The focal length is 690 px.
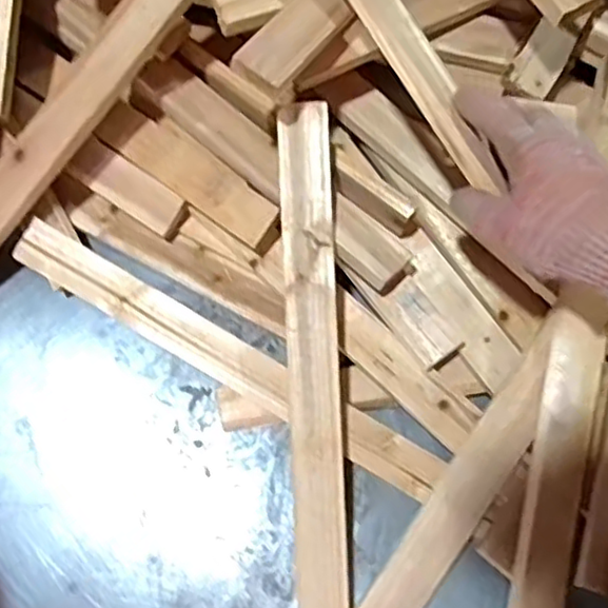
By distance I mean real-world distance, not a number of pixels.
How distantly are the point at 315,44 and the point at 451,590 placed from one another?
1.480 ft

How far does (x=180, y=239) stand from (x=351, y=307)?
167 mm

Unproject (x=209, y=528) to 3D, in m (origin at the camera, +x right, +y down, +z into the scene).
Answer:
(-0.081, 0.192, 0.583)

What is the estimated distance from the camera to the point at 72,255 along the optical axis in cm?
58.5

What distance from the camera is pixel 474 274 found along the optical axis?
0.606 meters

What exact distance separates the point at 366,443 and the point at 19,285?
0.344 m

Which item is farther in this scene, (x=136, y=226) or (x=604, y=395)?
(x=136, y=226)

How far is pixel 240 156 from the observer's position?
0.583 meters

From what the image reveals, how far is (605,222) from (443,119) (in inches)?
5.33

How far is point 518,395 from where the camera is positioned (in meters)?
0.548

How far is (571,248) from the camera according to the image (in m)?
0.444

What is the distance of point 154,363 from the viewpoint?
621 mm

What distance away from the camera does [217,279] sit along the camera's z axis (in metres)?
0.620

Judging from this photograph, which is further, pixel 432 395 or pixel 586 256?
pixel 432 395

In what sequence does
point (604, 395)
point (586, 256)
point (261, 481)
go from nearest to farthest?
1. point (586, 256)
2. point (604, 395)
3. point (261, 481)

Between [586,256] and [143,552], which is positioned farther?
[143,552]

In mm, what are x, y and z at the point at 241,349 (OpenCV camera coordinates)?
(-52, 38, 578)

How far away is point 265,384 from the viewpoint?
576 mm

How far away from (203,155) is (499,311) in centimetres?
28.6

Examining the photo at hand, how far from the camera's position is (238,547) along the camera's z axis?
0.579m

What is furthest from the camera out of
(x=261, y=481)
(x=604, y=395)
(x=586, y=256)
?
(x=261, y=481)

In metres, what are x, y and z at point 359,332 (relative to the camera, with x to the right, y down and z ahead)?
(0.047, 0.024, 0.588)

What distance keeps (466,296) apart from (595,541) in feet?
0.696
